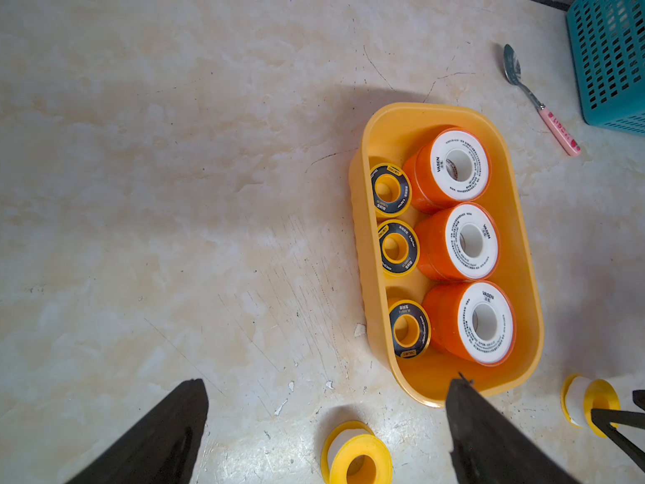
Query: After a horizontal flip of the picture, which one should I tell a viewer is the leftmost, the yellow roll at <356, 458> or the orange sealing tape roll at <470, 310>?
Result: The orange sealing tape roll.
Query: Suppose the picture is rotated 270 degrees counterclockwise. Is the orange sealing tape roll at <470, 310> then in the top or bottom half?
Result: Bottom.
